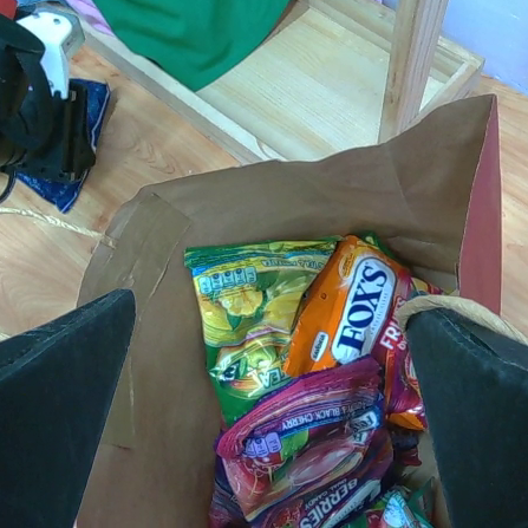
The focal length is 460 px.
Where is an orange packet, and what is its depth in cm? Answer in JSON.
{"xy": [352, 297], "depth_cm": 35.4}
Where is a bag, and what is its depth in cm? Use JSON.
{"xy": [305, 197], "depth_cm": 31.6}
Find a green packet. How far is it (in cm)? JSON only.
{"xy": [249, 286], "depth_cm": 33.0}
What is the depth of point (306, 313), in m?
0.347
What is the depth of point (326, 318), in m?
0.347
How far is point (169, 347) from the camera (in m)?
0.295
